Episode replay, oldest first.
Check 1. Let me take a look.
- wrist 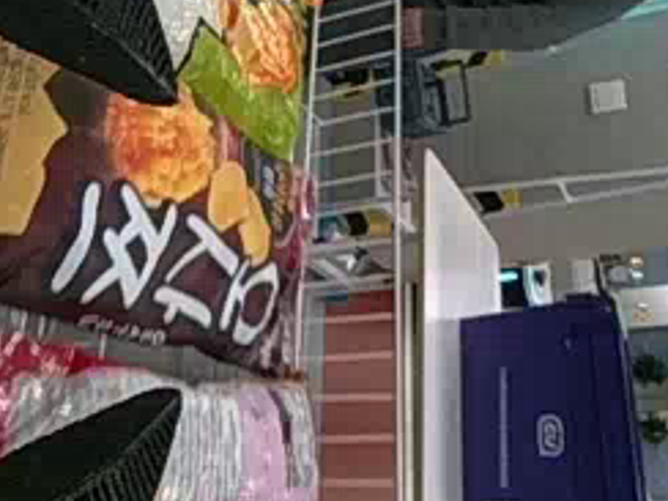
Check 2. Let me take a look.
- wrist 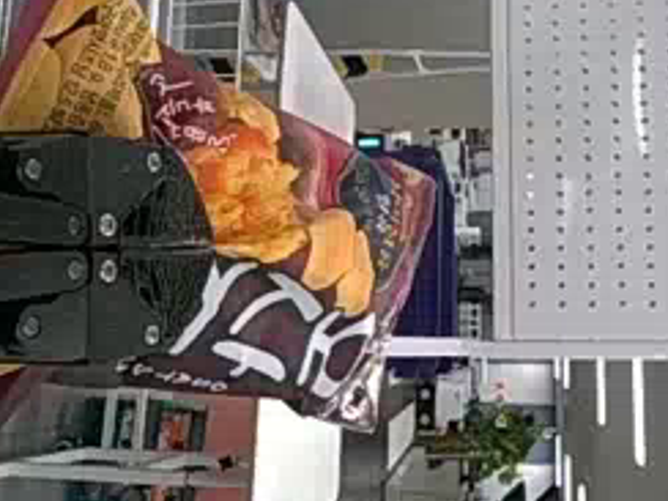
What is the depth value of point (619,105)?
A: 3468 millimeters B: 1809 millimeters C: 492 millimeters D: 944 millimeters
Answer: C
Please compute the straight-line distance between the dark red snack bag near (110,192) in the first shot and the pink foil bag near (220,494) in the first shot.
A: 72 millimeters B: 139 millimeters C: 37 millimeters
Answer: B
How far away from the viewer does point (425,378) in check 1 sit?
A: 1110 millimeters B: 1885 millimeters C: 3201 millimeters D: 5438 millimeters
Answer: A
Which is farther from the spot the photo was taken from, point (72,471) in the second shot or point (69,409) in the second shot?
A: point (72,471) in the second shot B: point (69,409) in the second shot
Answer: B
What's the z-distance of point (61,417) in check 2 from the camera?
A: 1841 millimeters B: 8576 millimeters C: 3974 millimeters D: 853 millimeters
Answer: A
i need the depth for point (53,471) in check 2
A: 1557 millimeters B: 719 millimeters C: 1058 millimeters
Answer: A
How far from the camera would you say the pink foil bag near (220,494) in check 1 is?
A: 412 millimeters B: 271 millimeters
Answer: B
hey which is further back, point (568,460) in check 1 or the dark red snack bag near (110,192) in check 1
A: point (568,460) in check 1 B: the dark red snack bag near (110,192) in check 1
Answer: A
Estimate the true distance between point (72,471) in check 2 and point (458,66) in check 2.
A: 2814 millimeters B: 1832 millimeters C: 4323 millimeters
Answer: B
